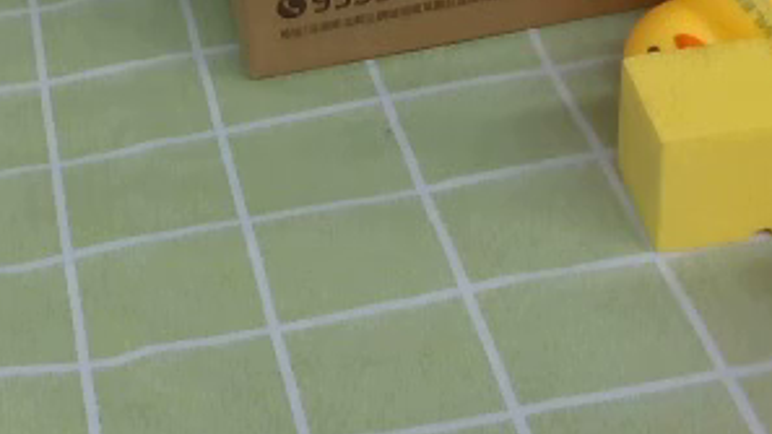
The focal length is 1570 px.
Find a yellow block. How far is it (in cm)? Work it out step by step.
Position in the image: (713, 120)
Edge pixels: (702, 51), (731, 241)
Size in pixels = sqrt((731 - 702)^2 + (241 - 51)^2) = 192 px
Physical size: about 5.0 cm
Depth = focal length * physical size / size in pixels = 1570 * 5.0 / 192 = 40.9 cm
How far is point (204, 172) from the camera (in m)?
0.467
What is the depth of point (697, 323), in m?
0.393
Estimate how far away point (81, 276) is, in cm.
44.0
